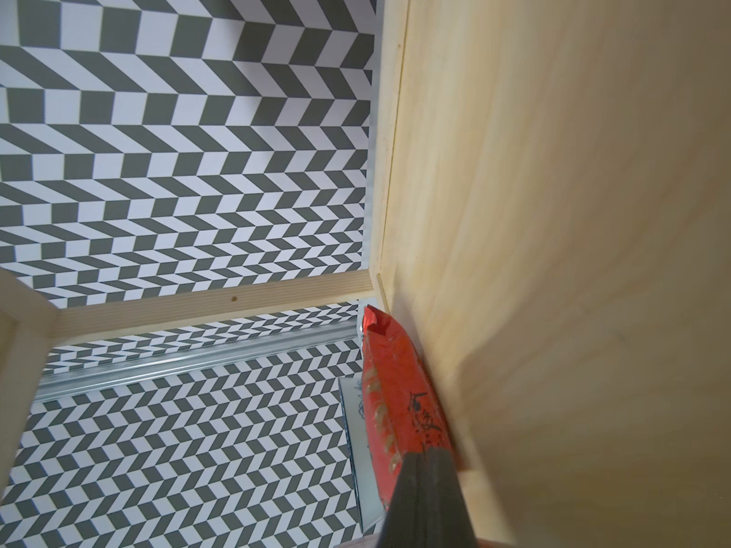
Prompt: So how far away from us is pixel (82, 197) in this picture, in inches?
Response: In camera coordinates, pixel (82, 197) has a depth of 13.0 in.

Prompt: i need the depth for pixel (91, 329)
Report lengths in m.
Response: Seen from the camera, pixel (91, 329) lies at a depth of 0.201 m.

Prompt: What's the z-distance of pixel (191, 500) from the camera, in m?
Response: Along the camera's viewing axis, pixel (191, 500) is 0.567 m out.

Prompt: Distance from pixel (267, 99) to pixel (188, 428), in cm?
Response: The Euclidean distance from pixel (188, 428) to pixel (267, 99) measures 56.9 cm.

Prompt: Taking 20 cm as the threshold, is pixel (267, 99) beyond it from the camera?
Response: Yes

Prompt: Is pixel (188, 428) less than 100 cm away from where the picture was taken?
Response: Yes

